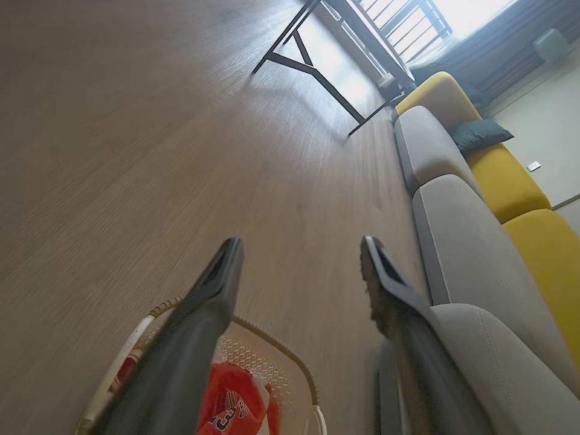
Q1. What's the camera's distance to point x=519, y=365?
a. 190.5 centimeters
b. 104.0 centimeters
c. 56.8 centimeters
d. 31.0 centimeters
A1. c

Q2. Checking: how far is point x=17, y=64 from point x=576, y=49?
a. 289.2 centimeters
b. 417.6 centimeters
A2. b

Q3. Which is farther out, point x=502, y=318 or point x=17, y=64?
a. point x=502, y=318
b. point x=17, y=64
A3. a

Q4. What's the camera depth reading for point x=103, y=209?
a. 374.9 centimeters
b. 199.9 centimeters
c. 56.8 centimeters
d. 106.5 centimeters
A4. c

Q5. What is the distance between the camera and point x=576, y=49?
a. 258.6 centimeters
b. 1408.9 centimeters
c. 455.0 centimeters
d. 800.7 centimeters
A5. a

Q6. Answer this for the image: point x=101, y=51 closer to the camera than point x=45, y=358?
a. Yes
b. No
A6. b

